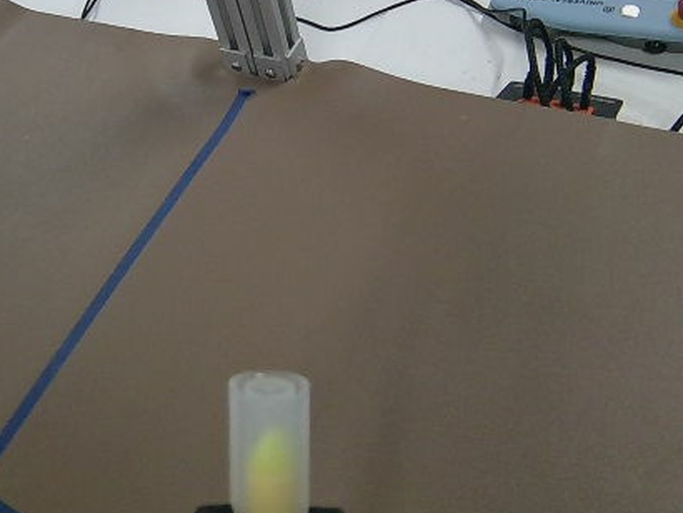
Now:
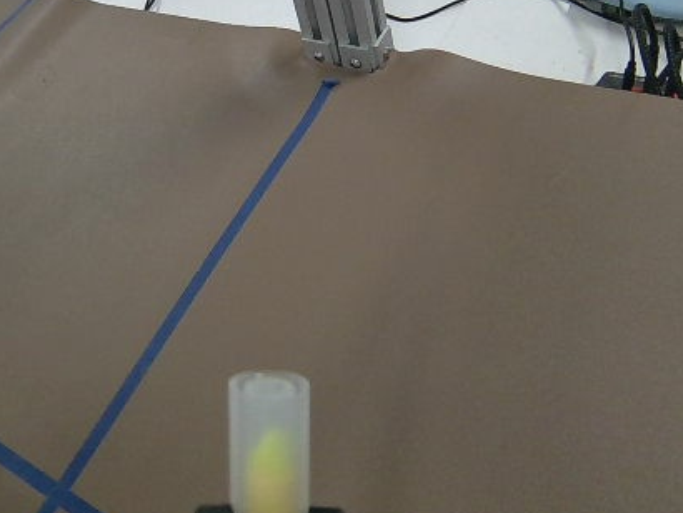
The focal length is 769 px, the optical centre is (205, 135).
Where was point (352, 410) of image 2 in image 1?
hidden
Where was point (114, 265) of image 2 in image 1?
[32, 268]
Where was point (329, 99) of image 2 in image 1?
[244, 107]
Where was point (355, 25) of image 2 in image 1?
[268, 37]
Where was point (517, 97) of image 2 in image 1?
[417, 106]
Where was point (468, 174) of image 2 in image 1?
[368, 179]
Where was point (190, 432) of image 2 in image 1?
[95, 427]
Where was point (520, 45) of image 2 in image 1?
[435, 55]
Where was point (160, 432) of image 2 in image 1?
[67, 428]
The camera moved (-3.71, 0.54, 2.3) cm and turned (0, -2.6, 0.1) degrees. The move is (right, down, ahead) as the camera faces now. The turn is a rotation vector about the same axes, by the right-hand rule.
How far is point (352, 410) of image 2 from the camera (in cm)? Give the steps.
Same point in image 1: hidden, so can't triangulate
Estimated depth ≈ 42.7 cm
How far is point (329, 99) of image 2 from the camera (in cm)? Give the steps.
Same point in image 1: (244, 107)
Lens distortion: small
Without the rotation = (244, 107) rotated by (0, 2.6, -0.1) degrees = (279, 107)
Disparity in x = 279 - 329 = -50 px
Pixels from centre = 279 - 205 = 74 px
Depth = (focal length × move right - pixels from centre × move ahead) / disparity = (769 × (-3.71) - 74 × 2.3) / (-50) = (-2852.99 - 170.2) / (-50) = -3023.19 / (-50) = 60.5 cm
